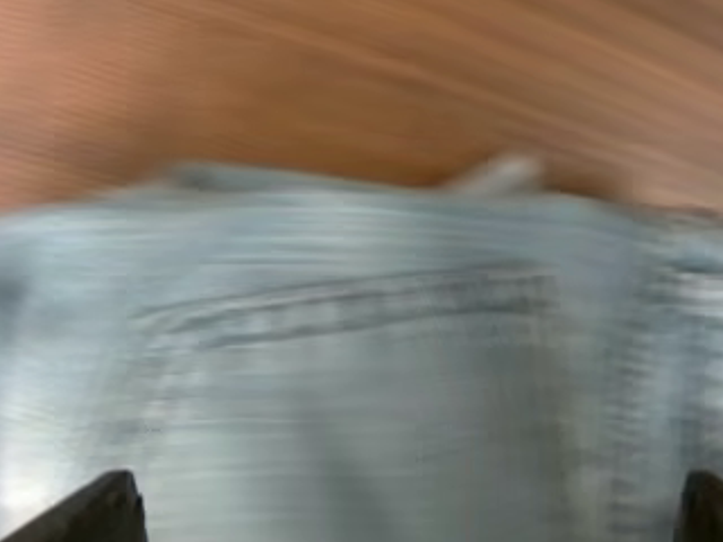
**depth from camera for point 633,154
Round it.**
About 25 cm.

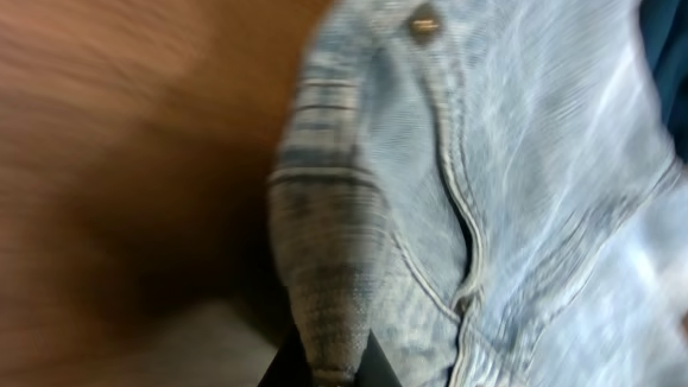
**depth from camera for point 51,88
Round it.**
About 7 cm.

